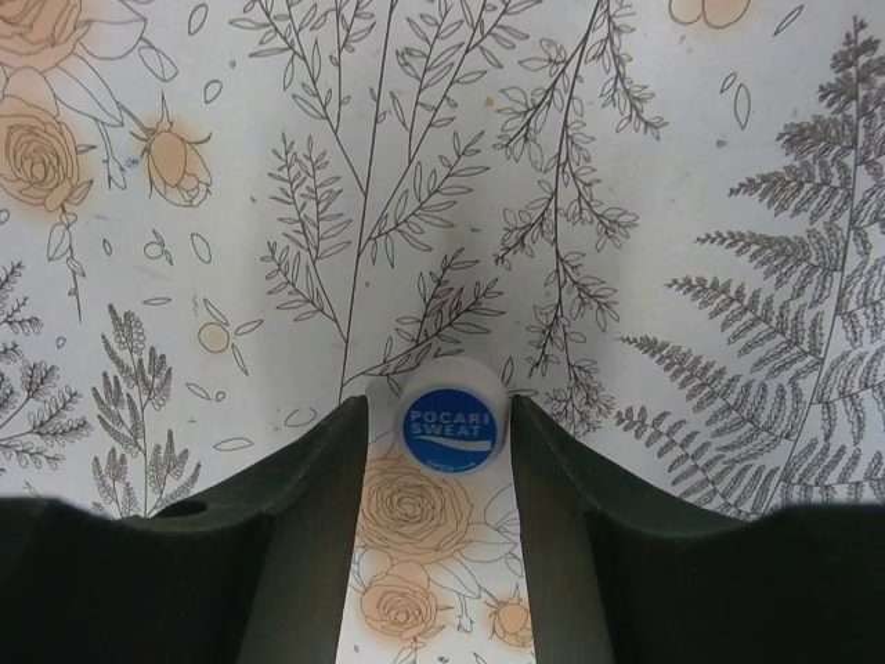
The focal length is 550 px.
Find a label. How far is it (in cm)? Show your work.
Pixel: (450, 429)
Edge pixels: (404, 421), (495, 440)
Apparent span = √((495 - 404)² + (440 - 421)²) = 93 px
Actual span ≈ 2.3 cm
Distance = focal length × actual span / apparent span = 550 × 2.3 / 93 = 13.6 cm
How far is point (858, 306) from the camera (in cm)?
13.4
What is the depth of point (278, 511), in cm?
7.3
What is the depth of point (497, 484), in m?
0.16
